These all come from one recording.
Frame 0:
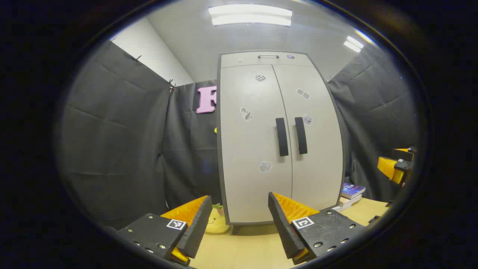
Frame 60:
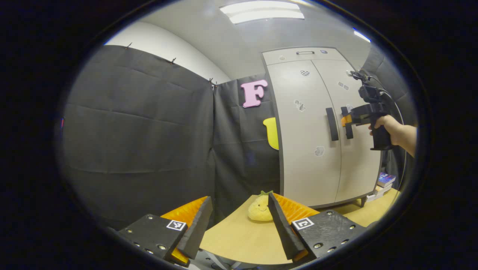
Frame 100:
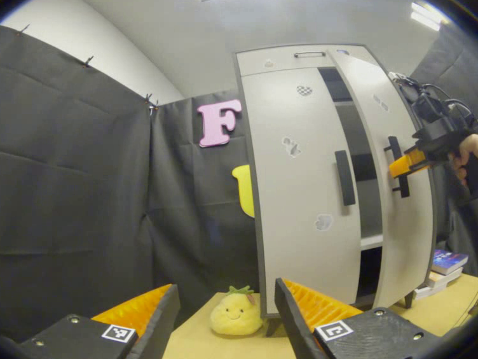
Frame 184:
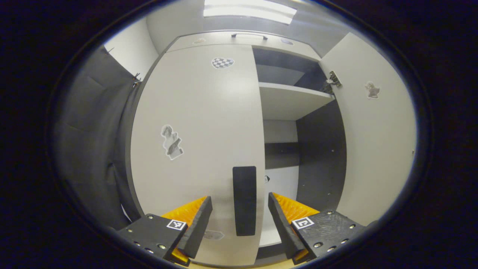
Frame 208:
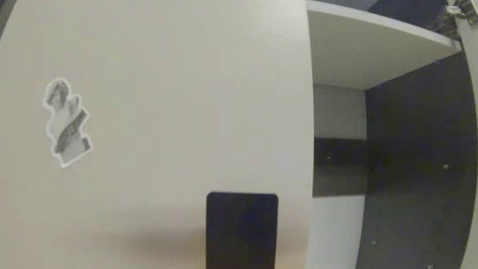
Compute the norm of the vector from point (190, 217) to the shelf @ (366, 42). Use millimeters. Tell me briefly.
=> Straight line: 330 millimeters.
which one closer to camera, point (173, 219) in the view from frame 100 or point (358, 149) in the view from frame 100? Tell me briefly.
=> Point (358, 149) in the view from frame 100.
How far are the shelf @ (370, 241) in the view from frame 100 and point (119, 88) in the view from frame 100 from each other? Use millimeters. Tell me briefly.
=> Just about 1568 millimeters.
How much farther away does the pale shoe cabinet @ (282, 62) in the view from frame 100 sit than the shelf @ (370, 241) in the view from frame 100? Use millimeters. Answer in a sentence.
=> The pale shoe cabinet @ (282, 62) in the view from frame 100 sits 102 millimeters further back.
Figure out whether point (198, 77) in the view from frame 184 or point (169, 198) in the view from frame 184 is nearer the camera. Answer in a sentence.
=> Point (169, 198) in the view from frame 184 is closer.
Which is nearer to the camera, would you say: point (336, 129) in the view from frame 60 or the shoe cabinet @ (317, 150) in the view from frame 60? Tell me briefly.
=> Going with point (336, 129) in the view from frame 60.
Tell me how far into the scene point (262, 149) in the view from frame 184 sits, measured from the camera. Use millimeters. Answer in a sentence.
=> Its depth is about 194 millimeters.
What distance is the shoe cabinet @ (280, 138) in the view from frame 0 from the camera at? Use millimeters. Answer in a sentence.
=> Its depth is about 413 millimeters.
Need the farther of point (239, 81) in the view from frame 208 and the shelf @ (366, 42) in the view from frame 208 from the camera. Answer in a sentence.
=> The shelf @ (366, 42) in the view from frame 208 is deeper.
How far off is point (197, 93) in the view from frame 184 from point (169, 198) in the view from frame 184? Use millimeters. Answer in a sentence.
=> It's about 232 millimeters.
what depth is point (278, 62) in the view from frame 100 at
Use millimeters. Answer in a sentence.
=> Point (278, 62) in the view from frame 100 sits about 623 millimeters away.
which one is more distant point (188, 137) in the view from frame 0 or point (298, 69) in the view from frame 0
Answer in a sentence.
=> Point (188, 137) in the view from frame 0 is the more distant one.
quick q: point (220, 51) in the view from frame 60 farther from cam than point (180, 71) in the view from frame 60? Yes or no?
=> yes
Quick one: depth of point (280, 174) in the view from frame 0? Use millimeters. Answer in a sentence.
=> That's 433 millimeters.
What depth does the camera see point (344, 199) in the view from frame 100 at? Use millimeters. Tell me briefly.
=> Roughly 462 millimeters from the viewpoint.
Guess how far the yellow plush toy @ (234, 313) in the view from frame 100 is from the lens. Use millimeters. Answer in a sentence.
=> The yellow plush toy @ (234, 313) in the view from frame 100 sits about 564 millimeters away.
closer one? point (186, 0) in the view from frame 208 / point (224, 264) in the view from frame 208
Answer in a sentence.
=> Point (224, 264) in the view from frame 208 is closer.
